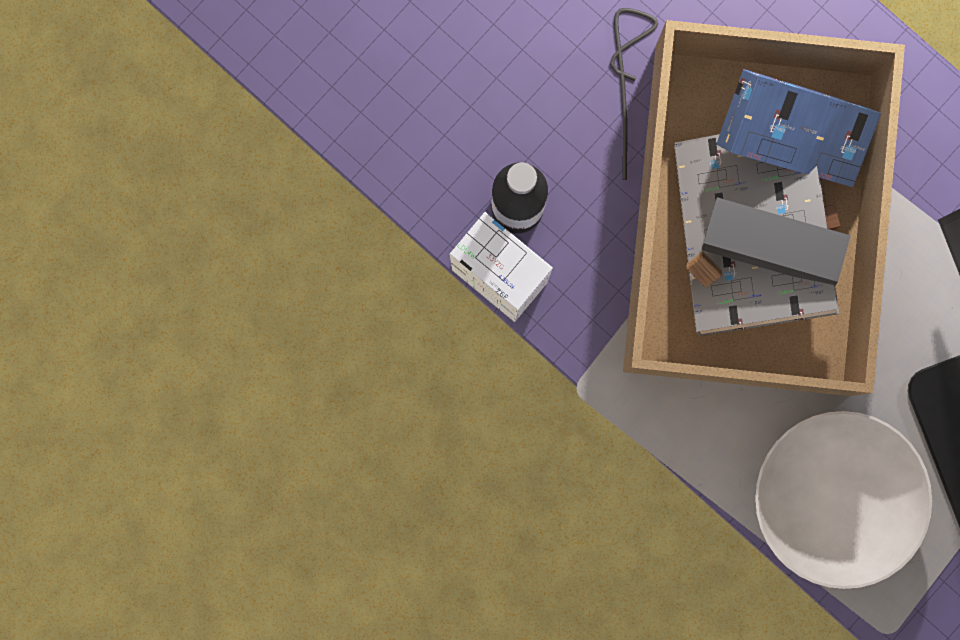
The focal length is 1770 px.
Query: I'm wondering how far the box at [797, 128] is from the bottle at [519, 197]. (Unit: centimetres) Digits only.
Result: 33
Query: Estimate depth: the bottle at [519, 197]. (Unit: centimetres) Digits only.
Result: 184
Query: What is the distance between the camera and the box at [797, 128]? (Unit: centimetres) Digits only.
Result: 193
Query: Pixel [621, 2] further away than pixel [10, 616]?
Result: No.
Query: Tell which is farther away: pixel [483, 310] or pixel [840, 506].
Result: pixel [483, 310]
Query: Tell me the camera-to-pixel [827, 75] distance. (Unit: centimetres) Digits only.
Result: 204
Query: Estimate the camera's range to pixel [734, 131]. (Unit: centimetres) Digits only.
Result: 192
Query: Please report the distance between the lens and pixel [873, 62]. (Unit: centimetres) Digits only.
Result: 198
